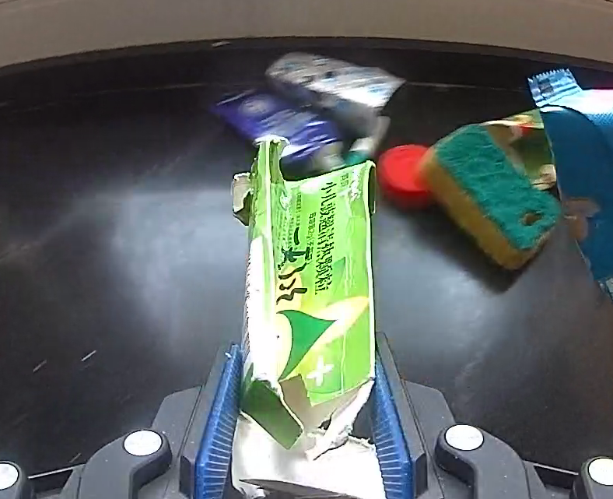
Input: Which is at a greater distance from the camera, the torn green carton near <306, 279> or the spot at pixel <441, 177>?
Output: the spot at pixel <441, 177>
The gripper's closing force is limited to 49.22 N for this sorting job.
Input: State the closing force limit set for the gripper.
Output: The closing force limit is 49.22 N.
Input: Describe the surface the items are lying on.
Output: A dark, smooth, slightly shiny surface
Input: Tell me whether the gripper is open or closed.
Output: The gripper is partly open, with its jaws on either side of a carton.
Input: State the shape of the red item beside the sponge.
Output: Round, like a cap
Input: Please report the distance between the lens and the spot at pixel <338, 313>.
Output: 0.123 m
